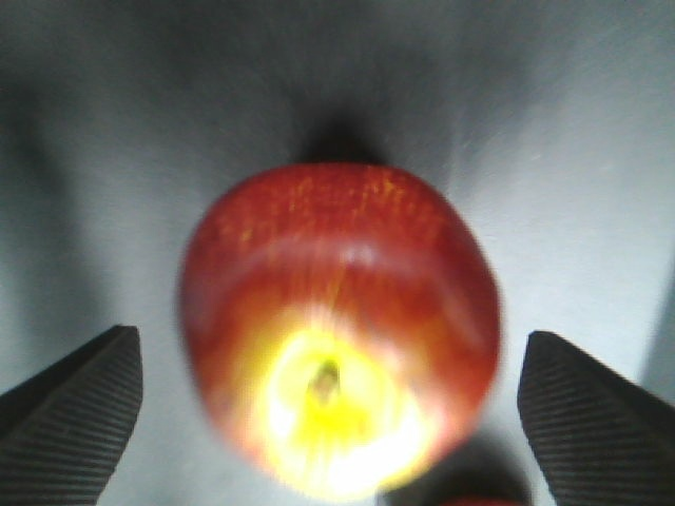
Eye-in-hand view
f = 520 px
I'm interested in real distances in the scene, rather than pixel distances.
> Can you measure pixel column 310, row 473 to pixel column 579, row 441?
about 0.054 metres
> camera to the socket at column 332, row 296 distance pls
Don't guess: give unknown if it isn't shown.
unknown
> From where the camera stands, is pixel column 443, row 23 or pixel column 146, row 390 closer?
pixel column 146, row 390
> Tell me how far into the scene the blurred apple at column 338, row 333 sits, measured from the camera. Don't guess: give unknown if it isn't shown.
about 0.103 metres
